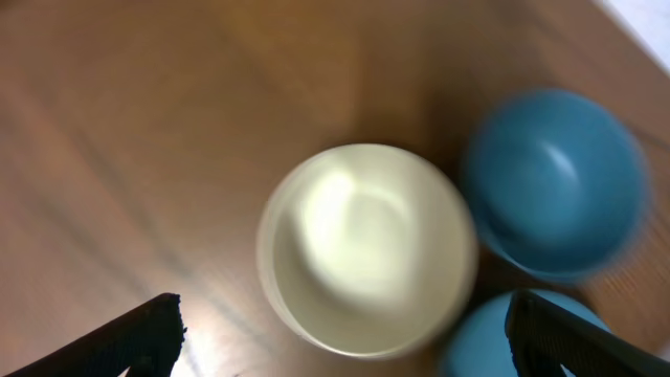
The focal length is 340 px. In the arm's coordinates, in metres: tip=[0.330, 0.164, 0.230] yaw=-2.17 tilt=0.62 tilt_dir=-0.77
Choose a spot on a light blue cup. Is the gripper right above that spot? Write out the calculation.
Light blue cup: pixel (555, 182)
Where the gripper would land: (305, 260)
Error right in the image ≈ 0.265 m
Error up in the image ≈ 0.083 m
Image right, in the arm's axes = (cos(yaw), sin(yaw)) = (cos(-2.17), sin(-2.17)) = (-0.564, -0.826)
Image up, in the arm's axes = (-sin(yaw), cos(yaw)) = (0.826, -0.564)
Move = error right · image right + error up · image up = 0.265 · (-0.564, -0.826) + 0.083 · (0.826, -0.564) = (-0.081, -0.266) m
New position = tip + move = (0.330, 0.164) + (-0.081, -0.266) = (0.249, -0.102) m
Length of the move = √((-0.081)² + (-0.266)²) = 0.278 m
Lined up (within 0.02 m)? 0.278 ≥ 0.02, so no
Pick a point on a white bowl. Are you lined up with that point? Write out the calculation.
White bowl: pixel (369, 250)
Where the gripper would land: (305, 260)
Error right in the image ≈ 0.062 m
Error up in the image ≈ 0.010 m
Image right, in the arm's axes = (cos(yaw), sin(yaw)) = (cos(-2.17), sin(-2.17)) = (-0.564, -0.826)
Image up, in the arm's axes = (-sin(yaw), cos(yaw)) = (0.826, -0.564)
Move = error right · image right + error up · image up = 0.062 · (-0.564, -0.826) + 0.010 · (0.826, -0.564) = (-0.027, -0.057) m
New position = tip + move = (0.330, 0.164) + (-0.027, -0.057) = (0.303, 0.107) m
Length of the move = √((-0.027)² + (-0.057)²) = 0.063 m
Lined up (within 0.02 m)? 0.063 ≥ 0.02, so no
